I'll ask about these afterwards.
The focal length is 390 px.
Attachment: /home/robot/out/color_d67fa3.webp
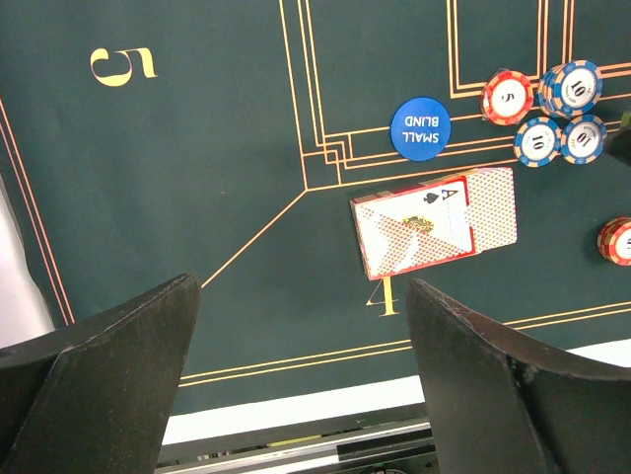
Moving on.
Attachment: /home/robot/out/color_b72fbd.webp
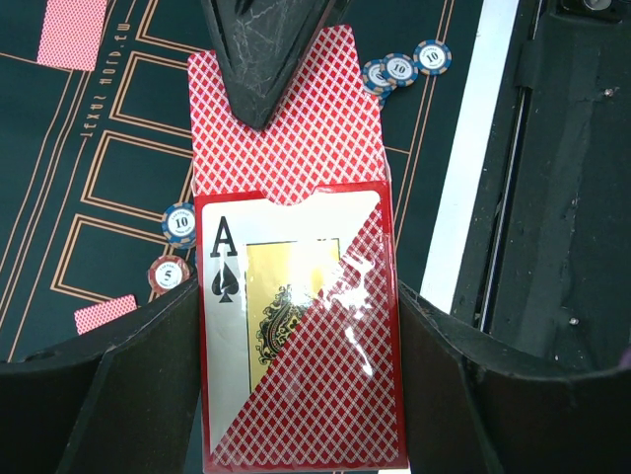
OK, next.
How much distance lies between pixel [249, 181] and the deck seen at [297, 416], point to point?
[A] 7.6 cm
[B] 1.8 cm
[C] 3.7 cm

A

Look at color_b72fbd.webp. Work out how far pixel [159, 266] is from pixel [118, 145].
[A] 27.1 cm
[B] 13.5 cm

B

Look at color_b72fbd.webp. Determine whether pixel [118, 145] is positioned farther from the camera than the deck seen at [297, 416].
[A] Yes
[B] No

A

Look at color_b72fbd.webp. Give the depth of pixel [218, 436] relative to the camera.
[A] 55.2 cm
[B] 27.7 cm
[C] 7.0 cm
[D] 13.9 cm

C

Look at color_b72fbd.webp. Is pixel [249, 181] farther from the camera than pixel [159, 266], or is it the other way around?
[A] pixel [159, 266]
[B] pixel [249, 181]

A

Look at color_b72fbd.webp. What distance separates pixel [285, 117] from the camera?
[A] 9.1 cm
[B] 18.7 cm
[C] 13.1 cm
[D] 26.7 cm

C

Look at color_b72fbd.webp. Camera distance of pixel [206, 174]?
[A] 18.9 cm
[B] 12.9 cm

B

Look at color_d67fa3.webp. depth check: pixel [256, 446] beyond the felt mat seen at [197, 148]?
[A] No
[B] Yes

B

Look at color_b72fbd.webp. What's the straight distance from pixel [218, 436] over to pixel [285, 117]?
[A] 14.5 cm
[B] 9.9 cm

B

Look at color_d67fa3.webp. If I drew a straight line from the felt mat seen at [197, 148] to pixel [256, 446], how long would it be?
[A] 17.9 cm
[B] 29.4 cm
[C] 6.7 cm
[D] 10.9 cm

B

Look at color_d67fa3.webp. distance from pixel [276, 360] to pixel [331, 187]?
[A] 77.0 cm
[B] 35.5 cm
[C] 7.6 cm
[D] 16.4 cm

D

